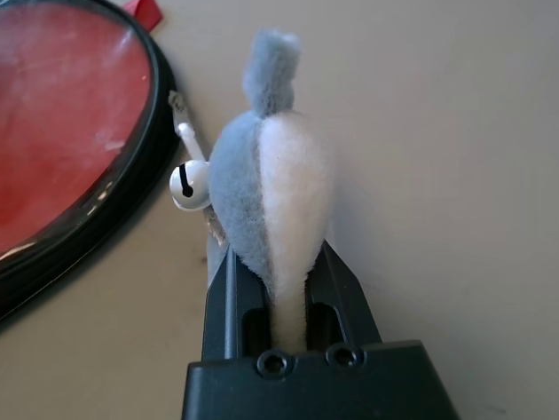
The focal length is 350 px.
Operator: Looking at this photo, is the small white bell @ [191, 185] or point [348, 200] farther from where the picture was taken?
Robot: The more distant is point [348, 200].
Operator: What's the z-distance of point [165, 139] from the camera? Roughly is fine.
Robot: About 19 cm.
Operator: distance from camera to point [114, 157]? Roughly is fine.
Robot: It's 18 cm away.
Operator: Camera-to-point [92, 11] range? Roughly is fine.
Robot: It's roughly 23 cm from the lens.
Operator: Which is closest to the camera between point [519, 310] and point [61, 111]?
Robot: It's point [519, 310].
Operator: Camera-to-point [531, 87] range? Roughly is fine.
Robot: 19 cm or so.
